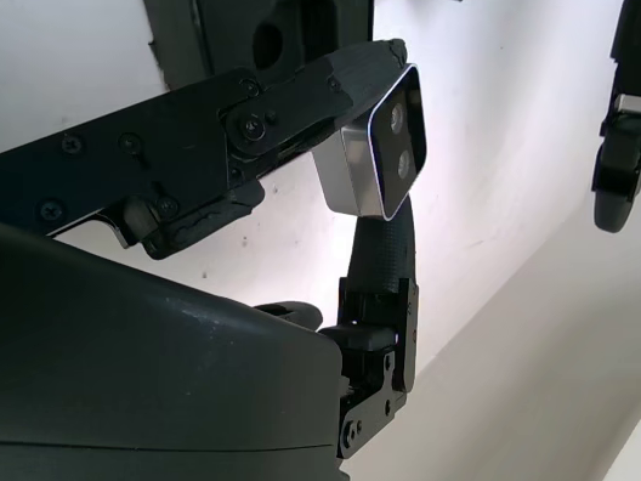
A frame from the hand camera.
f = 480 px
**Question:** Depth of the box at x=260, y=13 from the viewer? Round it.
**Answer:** The box at x=260, y=13 sits about 17 centimeters away.

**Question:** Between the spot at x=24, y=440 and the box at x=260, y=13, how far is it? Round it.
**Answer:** About 16 centimeters apart.

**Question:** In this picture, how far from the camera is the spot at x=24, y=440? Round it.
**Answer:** It's roughly 5 centimeters from the lens.

